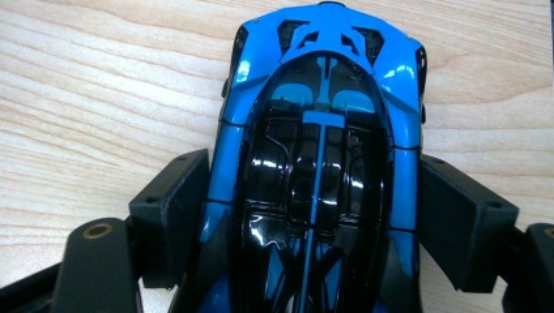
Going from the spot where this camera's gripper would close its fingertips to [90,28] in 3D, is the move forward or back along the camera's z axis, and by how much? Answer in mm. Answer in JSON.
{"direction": "forward", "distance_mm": 20}

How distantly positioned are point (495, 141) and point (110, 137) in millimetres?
155

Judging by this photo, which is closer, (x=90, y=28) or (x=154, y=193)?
(x=154, y=193)

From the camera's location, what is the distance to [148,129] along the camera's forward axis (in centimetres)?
11.6

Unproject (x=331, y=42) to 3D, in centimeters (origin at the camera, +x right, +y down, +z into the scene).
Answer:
(1.7, -3.5, 8.8)

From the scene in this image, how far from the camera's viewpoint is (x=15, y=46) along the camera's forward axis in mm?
130

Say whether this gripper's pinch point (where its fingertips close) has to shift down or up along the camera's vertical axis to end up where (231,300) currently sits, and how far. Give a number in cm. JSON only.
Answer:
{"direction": "down", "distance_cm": 2.7}

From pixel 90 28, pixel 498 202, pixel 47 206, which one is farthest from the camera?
pixel 90 28

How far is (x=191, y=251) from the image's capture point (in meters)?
0.072

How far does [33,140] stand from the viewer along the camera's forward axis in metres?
0.116

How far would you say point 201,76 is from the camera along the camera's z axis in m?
0.123

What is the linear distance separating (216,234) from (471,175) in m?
0.098

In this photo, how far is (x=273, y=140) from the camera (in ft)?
0.254

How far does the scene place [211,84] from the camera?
12.2 cm

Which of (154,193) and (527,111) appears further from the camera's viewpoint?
(527,111)

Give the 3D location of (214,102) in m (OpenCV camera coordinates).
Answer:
(-0.026, -0.023, 0.119)

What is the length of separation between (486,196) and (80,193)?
13.1 cm

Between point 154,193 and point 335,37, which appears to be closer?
point 154,193

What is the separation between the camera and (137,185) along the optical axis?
109 mm

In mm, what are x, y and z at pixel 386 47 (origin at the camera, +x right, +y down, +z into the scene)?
(34, -33, 87)

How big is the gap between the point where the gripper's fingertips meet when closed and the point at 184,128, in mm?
50

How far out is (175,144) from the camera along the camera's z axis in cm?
11.4

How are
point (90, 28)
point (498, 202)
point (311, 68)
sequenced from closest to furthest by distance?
point (498, 202) < point (311, 68) < point (90, 28)

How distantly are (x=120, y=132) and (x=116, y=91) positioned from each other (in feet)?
0.064

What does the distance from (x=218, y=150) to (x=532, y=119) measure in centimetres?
12.7

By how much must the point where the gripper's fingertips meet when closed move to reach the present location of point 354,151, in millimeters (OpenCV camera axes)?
(12, -8, -36)

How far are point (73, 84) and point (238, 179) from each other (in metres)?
0.100
